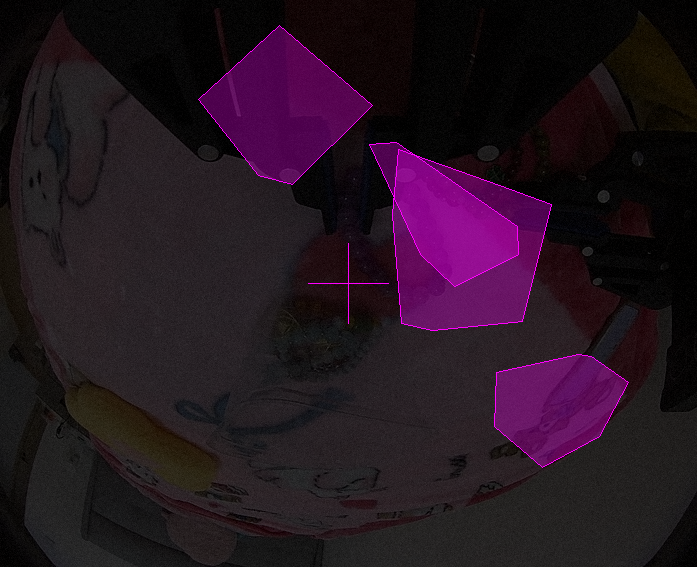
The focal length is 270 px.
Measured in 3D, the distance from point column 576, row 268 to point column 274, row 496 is sixty-six centimetres.
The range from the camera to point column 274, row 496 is forty-five centimetres.
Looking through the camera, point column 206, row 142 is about six centimetres away.
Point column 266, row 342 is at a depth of seventeen centimetres.
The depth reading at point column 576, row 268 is fourteen centimetres.
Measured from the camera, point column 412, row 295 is fifteen centimetres away.
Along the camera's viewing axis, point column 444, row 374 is nineteen centimetres out.
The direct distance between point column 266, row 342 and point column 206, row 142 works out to thirteen centimetres.
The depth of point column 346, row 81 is nine centimetres.
